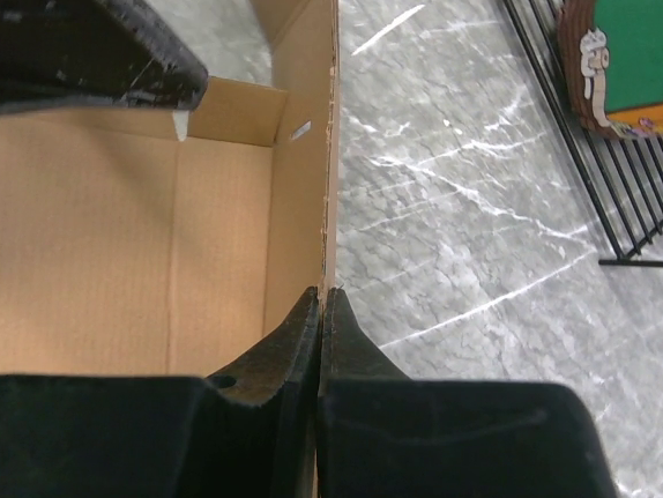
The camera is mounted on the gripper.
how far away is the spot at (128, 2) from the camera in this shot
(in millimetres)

Approx. 85 millimetres

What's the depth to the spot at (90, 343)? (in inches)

Approx. 8.6 inches

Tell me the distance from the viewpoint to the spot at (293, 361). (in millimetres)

Approx. 87 millimetres

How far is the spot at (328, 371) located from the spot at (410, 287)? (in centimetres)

Approx. 21.0 centimetres

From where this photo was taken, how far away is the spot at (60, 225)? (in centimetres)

Approx. 21.5 centimetres

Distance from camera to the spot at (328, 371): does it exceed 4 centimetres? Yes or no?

Yes

